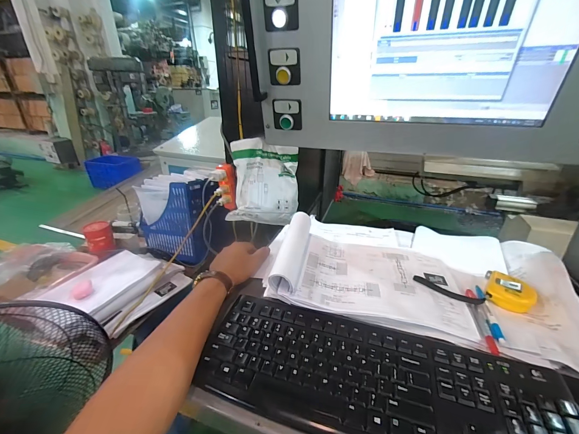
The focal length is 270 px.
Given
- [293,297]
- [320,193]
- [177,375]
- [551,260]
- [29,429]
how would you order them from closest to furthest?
1. [177,375]
2. [293,297]
3. [551,260]
4. [29,429]
5. [320,193]

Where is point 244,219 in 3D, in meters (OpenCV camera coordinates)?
(-0.139, 0.009, 0.815)

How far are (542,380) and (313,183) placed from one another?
77.70 inches

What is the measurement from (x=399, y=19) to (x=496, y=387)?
0.515m

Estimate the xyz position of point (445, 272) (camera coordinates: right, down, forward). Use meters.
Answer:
(0.288, 0.103, 0.498)

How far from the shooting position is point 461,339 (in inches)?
14.80

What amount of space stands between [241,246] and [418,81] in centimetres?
43.6

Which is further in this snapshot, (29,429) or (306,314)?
(29,429)

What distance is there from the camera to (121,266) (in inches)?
37.24

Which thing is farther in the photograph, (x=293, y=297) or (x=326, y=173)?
(x=326, y=173)

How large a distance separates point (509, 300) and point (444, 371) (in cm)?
20.6

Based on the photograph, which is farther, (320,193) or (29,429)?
(320,193)

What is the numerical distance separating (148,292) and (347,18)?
2.891ft

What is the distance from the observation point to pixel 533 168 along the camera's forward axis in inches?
72.73

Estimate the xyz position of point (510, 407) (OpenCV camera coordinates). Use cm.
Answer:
(24.3, 20.9, 29.8)

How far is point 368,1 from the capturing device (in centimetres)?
40.5

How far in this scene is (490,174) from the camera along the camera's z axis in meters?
2.024

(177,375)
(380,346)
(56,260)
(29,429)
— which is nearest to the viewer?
(177,375)

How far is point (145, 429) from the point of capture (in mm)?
284

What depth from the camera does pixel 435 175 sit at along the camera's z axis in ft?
7.465

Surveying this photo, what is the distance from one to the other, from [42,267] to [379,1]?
1292mm

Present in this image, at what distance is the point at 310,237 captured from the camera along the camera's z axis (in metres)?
0.582

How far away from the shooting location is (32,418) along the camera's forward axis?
543mm
